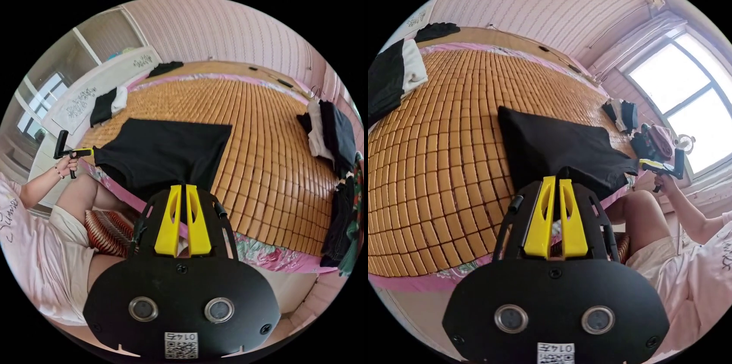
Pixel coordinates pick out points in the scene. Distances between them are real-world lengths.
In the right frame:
the spot at pixel (x=472, y=167) to the spot at pixel (x=647, y=184) straight line: 221.9 centimetres
spatial distance the spot at pixel (x=465, y=226) to the black short sleeve shirt at (x=554, y=146): 30.6 centimetres
the spot at pixel (x=466, y=106) camera range: 25.2 centimetres
camera-nearest of the spot at pixel (x=465, y=226) and the black short sleeve shirt at (x=554, y=146): the spot at pixel (x=465, y=226)
farthest of the spot at pixel (x=472, y=167) and the spot at pixel (x=567, y=148): the spot at pixel (x=567, y=148)
distant one of the spot at pixel (x=493, y=172), the spot at pixel (x=647, y=184): the spot at pixel (x=647, y=184)
depth of the spot at pixel (x=649, y=147): 73.8 centimetres
